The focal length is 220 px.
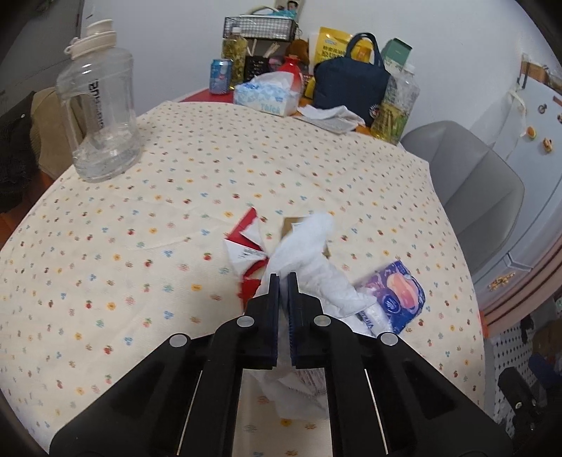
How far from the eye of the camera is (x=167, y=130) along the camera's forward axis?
1.106 feet

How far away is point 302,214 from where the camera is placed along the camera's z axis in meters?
0.241

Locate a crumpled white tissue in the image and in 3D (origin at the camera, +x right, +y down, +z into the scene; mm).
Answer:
[306,246], at (16, 14, 136)

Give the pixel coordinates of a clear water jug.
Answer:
(102, 120)

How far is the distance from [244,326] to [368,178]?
1.061ft

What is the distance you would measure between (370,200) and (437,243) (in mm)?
123

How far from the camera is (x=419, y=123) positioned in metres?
0.780

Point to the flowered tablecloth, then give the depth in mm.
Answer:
(141, 218), 196 mm

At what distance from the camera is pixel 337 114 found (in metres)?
0.514

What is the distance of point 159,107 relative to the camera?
424mm

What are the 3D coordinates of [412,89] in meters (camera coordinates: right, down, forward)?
(0.327, -0.336, 0.384)

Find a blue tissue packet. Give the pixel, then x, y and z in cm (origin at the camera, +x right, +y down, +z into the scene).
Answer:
[397,295], at (10.1, 6.1, 16.1)

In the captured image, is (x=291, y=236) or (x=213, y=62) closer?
(x=291, y=236)

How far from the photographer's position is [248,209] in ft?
0.759

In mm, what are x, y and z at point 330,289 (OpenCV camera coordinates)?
(32, 41, 132)

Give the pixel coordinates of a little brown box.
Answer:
(289,225)

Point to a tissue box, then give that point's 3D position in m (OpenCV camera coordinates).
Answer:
(267, 95), at (-0.030, -0.288, 0.419)

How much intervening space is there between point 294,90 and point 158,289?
0.495m

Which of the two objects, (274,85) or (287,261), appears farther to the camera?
(274,85)

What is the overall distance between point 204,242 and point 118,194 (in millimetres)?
143

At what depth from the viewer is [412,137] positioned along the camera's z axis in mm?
578

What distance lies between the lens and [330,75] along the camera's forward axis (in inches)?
18.91

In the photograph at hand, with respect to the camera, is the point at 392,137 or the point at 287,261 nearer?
the point at 287,261
